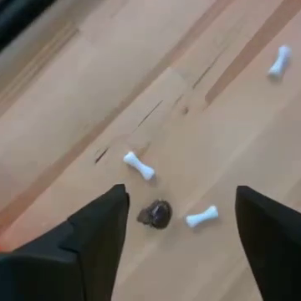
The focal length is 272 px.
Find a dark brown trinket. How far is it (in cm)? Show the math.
Pixel: (156, 214)
Edge pixels: (143, 208), (171, 218)
Span in pixels = √((171 − 143)² + (218 − 208)²) = 30 px
Actual span ≈ 2.1 cm
Distance = focal length × actual span ÷ span in pixels = 272 × 2.1 ÷ 30 = 19.0 cm
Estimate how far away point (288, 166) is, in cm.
21.3
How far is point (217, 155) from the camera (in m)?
0.209
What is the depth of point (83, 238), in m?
0.063
